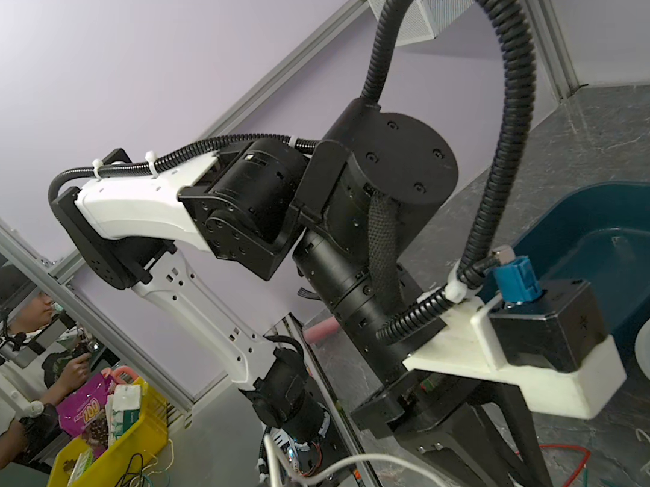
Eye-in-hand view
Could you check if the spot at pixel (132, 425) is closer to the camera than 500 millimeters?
No

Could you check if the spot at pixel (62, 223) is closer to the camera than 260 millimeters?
No

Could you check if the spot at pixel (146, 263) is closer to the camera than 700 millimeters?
Yes

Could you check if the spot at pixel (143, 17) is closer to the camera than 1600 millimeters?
Yes

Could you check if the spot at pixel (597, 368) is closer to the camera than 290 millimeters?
Yes

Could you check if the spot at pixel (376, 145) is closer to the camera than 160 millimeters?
No

